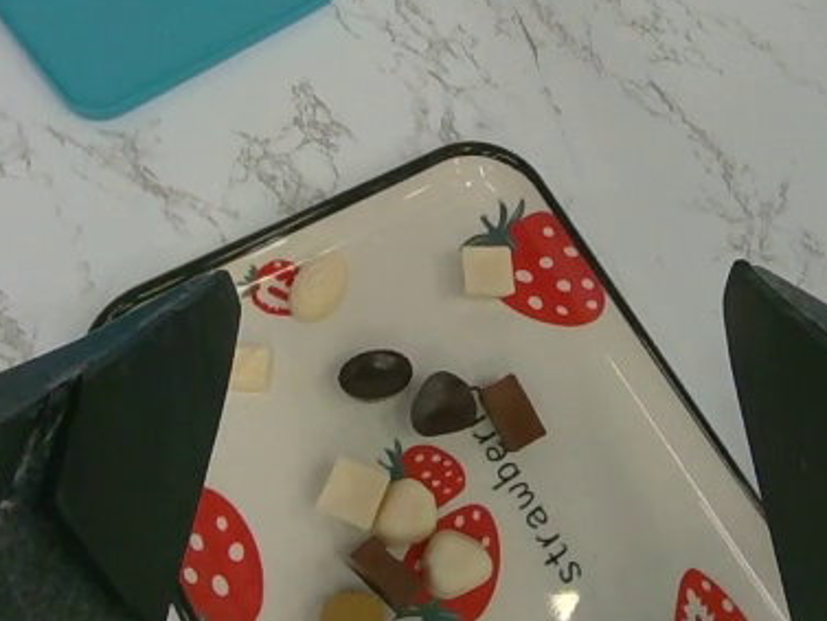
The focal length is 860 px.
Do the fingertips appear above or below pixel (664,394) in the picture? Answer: above
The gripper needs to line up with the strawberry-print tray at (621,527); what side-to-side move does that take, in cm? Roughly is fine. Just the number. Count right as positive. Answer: 7
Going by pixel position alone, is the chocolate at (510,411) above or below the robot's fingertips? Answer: below
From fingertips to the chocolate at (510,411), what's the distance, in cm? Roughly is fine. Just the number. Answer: 30
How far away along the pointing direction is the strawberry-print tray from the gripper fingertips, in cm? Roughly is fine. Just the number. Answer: 6
